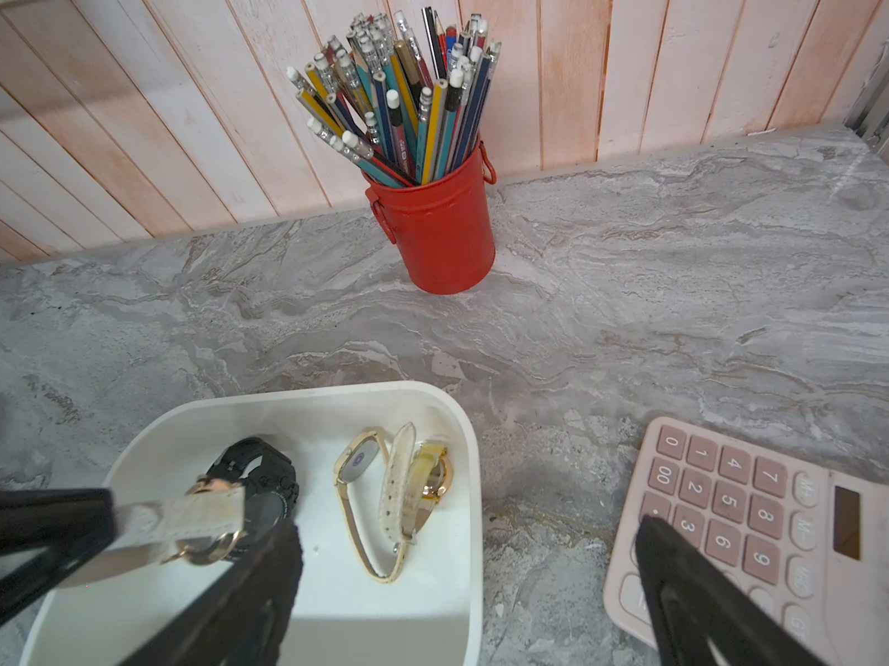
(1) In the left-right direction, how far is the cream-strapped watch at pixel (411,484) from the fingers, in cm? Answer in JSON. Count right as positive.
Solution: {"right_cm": -3.7}
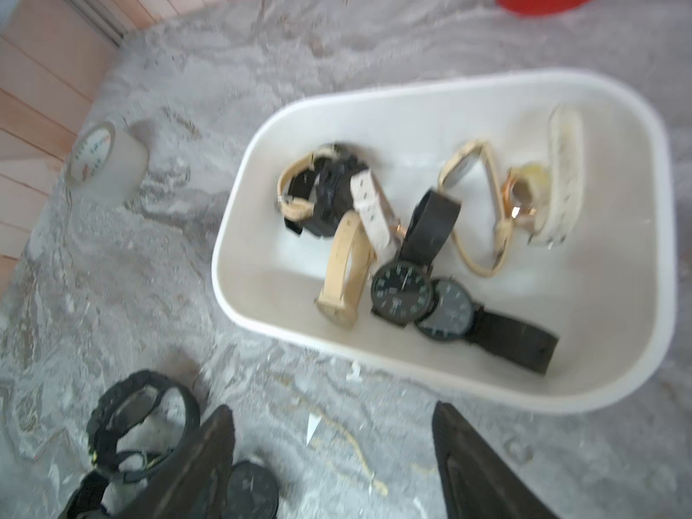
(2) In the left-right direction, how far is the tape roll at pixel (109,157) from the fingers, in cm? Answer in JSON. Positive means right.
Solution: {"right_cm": -28.7}
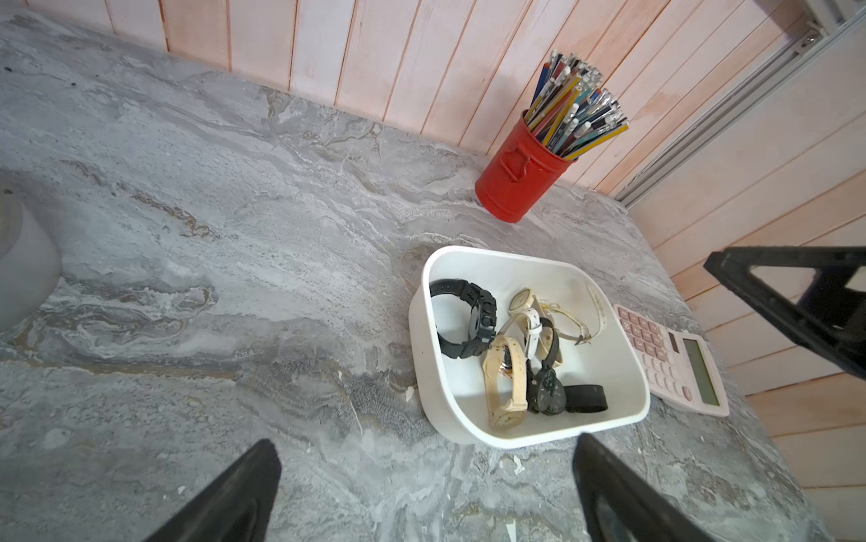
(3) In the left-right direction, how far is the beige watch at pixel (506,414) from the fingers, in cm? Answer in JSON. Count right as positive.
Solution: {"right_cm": 6.8}
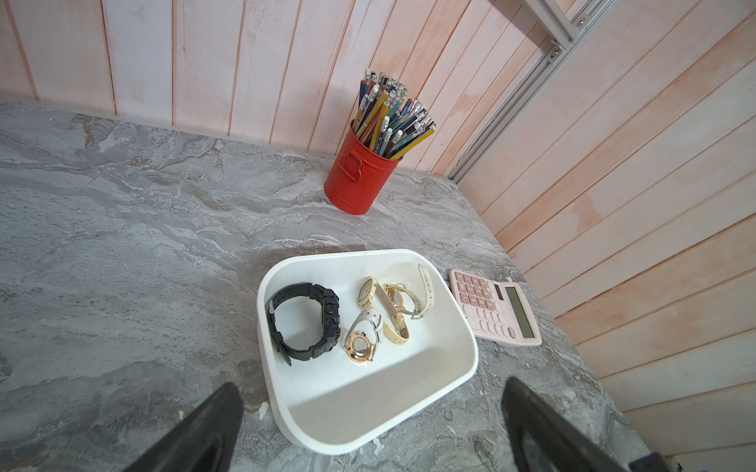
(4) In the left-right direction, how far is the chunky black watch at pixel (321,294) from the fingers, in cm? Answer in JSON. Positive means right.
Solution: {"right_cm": -5.5}
